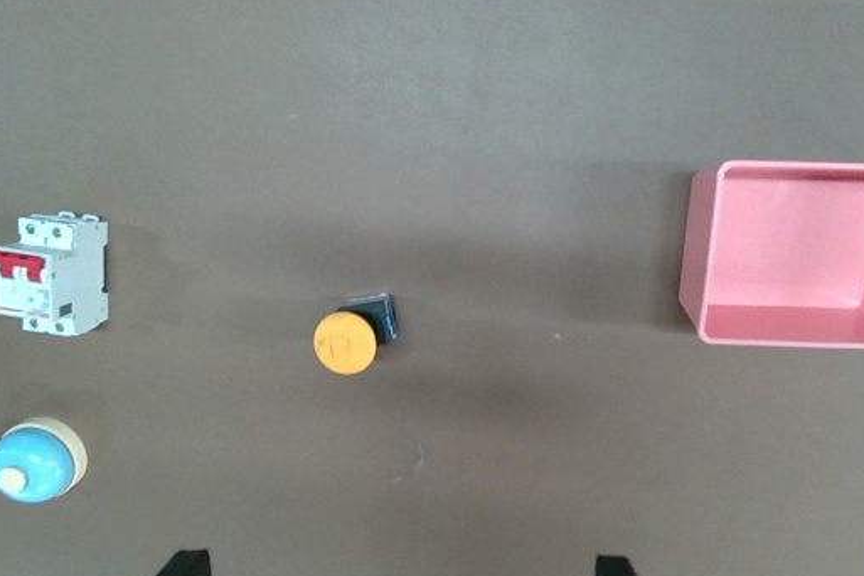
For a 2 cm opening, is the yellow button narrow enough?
no
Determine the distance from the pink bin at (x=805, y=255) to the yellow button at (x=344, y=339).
32.1 cm
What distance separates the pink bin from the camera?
45.0 cm
